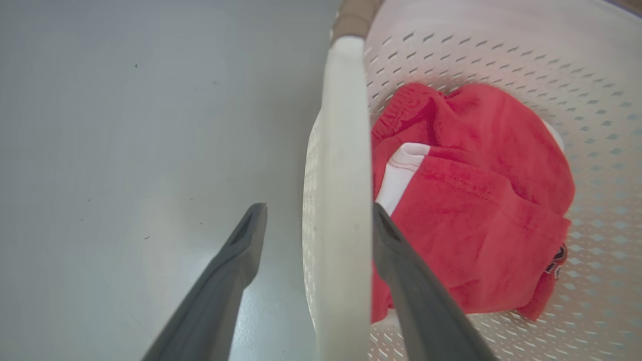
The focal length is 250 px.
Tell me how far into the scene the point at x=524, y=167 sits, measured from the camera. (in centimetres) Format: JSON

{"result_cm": 17.9}

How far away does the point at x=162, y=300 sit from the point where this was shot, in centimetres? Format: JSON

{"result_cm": 20.0}

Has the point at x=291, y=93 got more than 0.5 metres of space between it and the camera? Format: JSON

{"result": false}

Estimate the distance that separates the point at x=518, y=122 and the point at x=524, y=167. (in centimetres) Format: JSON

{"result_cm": 3.5}

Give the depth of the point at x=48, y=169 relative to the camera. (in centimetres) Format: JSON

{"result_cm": 19.2}

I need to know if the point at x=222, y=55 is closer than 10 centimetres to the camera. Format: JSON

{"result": false}

